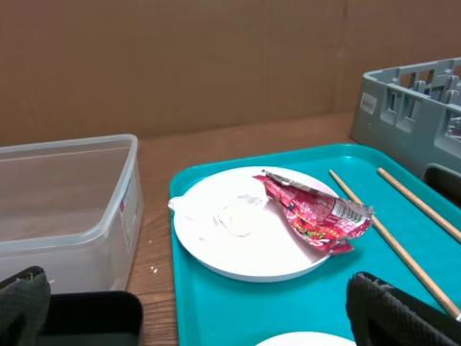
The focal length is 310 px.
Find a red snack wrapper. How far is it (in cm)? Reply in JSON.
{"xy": [329, 220], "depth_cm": 30.9}
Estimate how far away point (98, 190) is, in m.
0.41
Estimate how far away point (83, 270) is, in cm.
25.5
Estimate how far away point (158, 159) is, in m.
0.53
